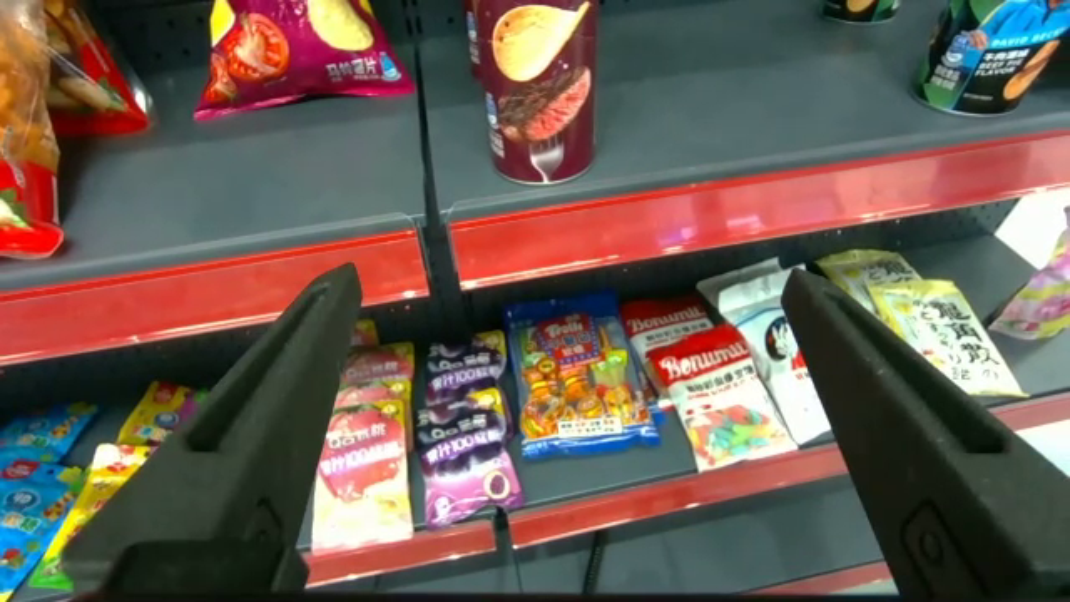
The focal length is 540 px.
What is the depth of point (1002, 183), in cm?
35.1
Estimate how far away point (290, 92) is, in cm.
42.1
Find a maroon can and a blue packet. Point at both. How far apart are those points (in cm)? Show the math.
Maroon can: pixel (537, 34), depth ≈ 26.7 cm
Blue packet: pixel (585, 410), depth ≈ 65.2 cm
Offset in the image plane ≈ 26.0 cm
Depth offset = 65.2 - 26.7 = 38.5 cm
Distance = sqrt(offset in the image plane^2 + depth offset^2) = sqrt(26.0^2 + 38.5^2) = 46.5 cm
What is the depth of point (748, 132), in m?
0.351
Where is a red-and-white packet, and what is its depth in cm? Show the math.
Location: (704, 365)
Edges: (693, 335), (748, 459)
Apparent span = sqrt((748 - 693)^2 + (459 - 335)^2) = 136 px
Actual span ≈ 16.4 cm
Distance = focal length * actual span / apparent span = 540 * 16.4 / 136 = 65.1 cm
